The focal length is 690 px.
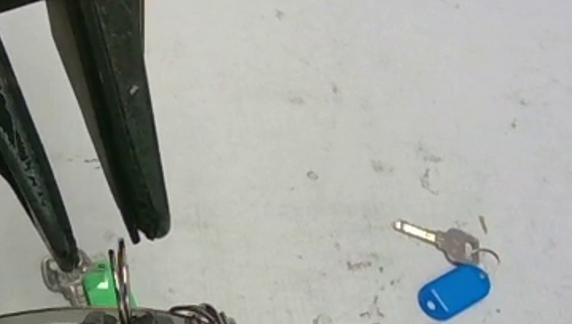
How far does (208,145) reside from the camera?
407 millimetres

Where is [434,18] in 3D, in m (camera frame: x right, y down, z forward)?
(0.105, -0.104, 0.559)

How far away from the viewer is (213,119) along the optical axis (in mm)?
420

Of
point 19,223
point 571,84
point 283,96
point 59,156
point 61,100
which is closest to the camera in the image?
point 19,223

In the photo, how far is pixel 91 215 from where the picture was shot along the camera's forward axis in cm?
34.9

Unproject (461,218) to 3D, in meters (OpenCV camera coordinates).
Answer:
(0.103, 0.035, 0.444)

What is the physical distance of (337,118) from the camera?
459mm

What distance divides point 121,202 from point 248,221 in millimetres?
244

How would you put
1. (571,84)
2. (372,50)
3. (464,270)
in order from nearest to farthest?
(464,270), (372,50), (571,84)

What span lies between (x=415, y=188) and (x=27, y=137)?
0.340 m

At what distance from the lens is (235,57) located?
0.459 metres

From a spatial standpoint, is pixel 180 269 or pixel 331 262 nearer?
pixel 180 269

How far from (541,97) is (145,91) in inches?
17.91

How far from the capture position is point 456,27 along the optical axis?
561 mm

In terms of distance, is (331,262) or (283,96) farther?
(283,96)

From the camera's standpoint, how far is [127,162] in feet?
0.451

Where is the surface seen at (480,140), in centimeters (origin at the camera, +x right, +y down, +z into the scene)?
(12.4, -1.2, 49.3)

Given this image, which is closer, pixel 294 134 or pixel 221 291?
pixel 221 291

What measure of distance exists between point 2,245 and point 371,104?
25.9cm

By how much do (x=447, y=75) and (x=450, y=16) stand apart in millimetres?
66

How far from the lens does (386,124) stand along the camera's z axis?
470 millimetres

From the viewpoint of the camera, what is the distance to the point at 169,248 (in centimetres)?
35.5

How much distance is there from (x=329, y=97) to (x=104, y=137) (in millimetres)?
337
